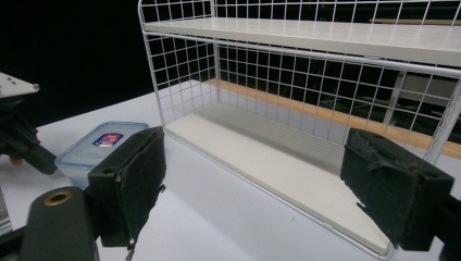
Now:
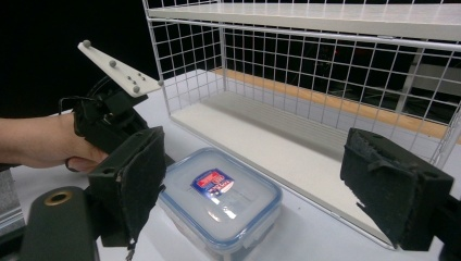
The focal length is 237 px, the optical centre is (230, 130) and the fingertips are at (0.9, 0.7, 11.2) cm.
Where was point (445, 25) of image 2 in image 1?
[424, 49]
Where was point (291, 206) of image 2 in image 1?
[284, 217]
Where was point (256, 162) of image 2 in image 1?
[249, 173]
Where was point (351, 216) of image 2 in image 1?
[343, 227]
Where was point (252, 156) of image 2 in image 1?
[246, 166]
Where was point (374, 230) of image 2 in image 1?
[365, 240]
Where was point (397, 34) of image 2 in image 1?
[382, 55]
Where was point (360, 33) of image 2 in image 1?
[348, 53]
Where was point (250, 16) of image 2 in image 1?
[243, 34]
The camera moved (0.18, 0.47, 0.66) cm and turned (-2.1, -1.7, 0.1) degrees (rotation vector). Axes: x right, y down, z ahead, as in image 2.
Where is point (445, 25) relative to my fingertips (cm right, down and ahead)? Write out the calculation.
Same point in image 1: (424, 49)
Lens distortion: small
With the camera's turn undone = (424, 49) rotated by (2.1, 1.7, -0.1) degrees = (439, 37)
Shift in y = 37 - 25 = 12 px
Pixels from centre = 37 - 130 = -93 px
Depth = (focal length · move down - pixels from centre · move ahead) / shift = (237 · 0.47 - (-93) · 0.66) / 12 = (111.39 - (-61.38)) / 12 = 172.77 / 12 = 14.4 cm
Right of the camera = (x - centre x) · depth / focal length = (445 - 230) · 14.4 / 237 = 13.1 cm
Down from the camera = (y - centre y) · depth / focal length = (25 - 130) · 14.4 / 237 = -6.4 cm
From the fingertips = (right, down, depth) - fingertips = (13.1, -6.4, 14.4) - (0.9, 0.7, 11.2) = (12.2, -7.1, 3.2) cm
Between the fingers? no
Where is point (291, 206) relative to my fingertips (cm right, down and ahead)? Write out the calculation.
Same point in image 1: (284, 217)
Lens distortion: small
With the camera's turn undone = (284, 217) rotated by (2.1, 1.7, -0.1) degrees = (291, 208)
Shift in y = 208 - 206 = 2 px, too small to triangulate
Estimated depth ≈ 27.9 cm
Right of the camera = (x - centre x) · depth / focal length = (291 - 230) · 27.9 / 237 = 7.2 cm
Down from the camera = (y - centre y) · depth / focal length = (206 - 130) · 27.9 / 237 = 8.9 cm
From the fingertips = (right, down, depth) - fingertips = (7.2, 8.9, 27.9) - (0.9, 0.7, 11.2) = (6.3, 8.2, 16.7) cm
Between the fingers? no
